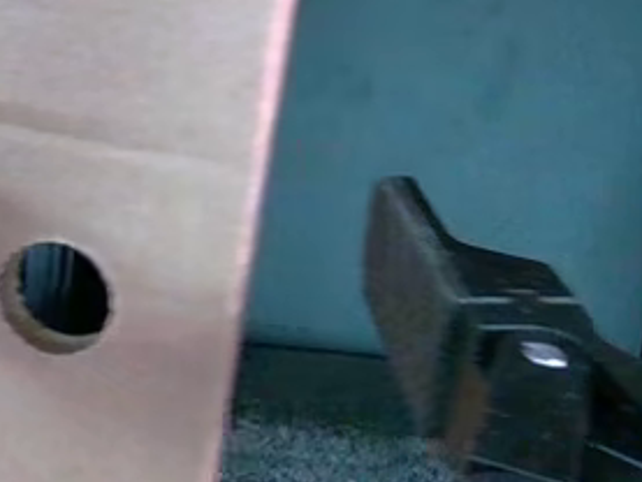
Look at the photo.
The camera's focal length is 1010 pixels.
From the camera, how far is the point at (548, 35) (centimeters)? 38.9 cm from the camera.
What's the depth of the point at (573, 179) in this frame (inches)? Approximately 15.8 in.
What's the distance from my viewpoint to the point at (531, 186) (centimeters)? That's 40.1 cm.
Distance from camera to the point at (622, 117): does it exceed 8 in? Yes.
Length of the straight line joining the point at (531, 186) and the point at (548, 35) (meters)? Approximately 0.056 m.
